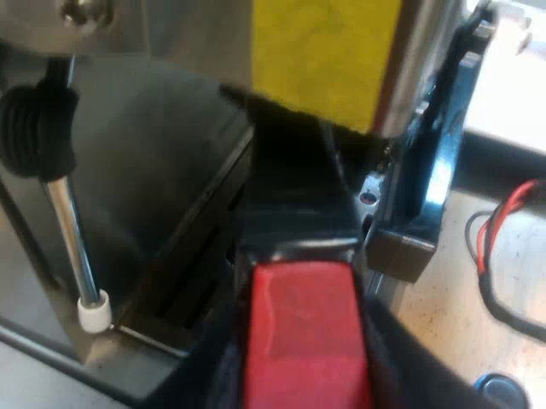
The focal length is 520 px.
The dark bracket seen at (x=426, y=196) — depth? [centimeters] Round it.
I'd estimate 16 cm.
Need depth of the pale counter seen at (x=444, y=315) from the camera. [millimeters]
That's 337 mm.
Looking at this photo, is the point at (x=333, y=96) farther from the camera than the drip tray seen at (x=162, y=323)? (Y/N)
N
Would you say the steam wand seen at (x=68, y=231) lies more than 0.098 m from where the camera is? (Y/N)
Y
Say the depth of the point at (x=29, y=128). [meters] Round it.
Somewhere near 0.15 m.
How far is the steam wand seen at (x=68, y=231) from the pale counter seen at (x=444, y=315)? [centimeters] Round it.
About 24 cm, straight-line.
